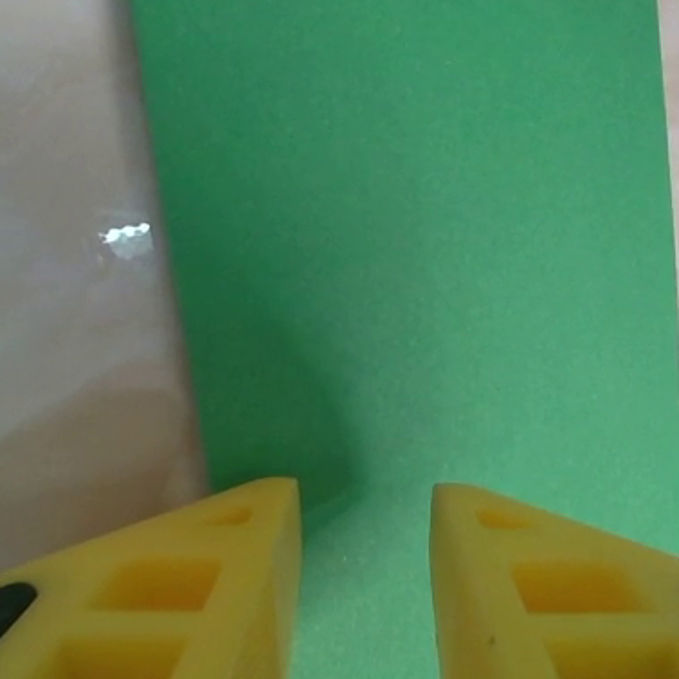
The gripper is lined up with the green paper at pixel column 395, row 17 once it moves 0.4 centimeters right and 5.8 centimeters up.
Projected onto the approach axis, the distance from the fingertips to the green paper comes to 3.7 centimeters.
